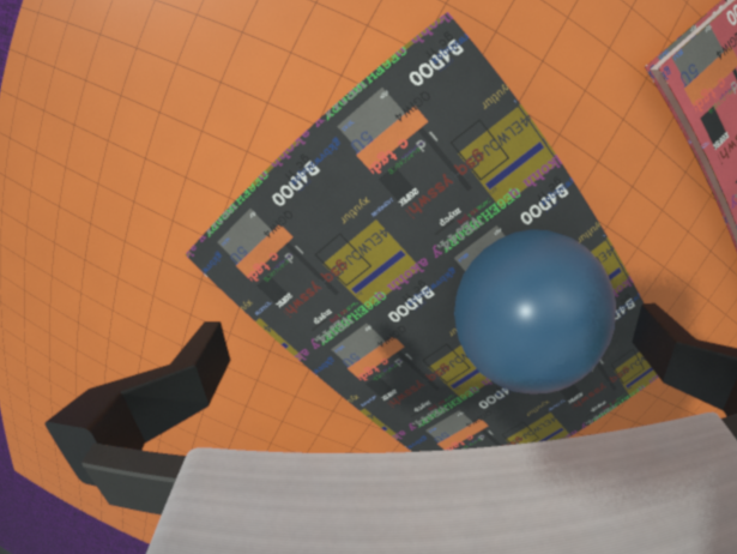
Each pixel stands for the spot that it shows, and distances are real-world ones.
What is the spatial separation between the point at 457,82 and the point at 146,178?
130 millimetres

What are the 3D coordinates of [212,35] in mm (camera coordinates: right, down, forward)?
(-60, -90, 143)

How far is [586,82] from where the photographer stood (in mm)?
143

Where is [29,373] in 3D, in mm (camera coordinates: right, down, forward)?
(-224, 64, 227)

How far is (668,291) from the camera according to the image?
181mm

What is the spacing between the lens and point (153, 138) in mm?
161

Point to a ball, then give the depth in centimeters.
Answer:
(535, 312), 11.2 centimeters

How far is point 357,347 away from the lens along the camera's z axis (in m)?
0.179

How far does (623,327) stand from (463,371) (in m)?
0.074

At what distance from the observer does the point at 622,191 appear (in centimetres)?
16.1

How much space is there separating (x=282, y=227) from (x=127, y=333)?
0.380 feet

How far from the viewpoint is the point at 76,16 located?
136 millimetres

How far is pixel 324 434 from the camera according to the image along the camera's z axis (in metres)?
0.227

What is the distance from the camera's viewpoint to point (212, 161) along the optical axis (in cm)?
16.5

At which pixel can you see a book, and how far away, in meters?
(403, 245), 0.158 meters

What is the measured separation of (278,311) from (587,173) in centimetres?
13.6
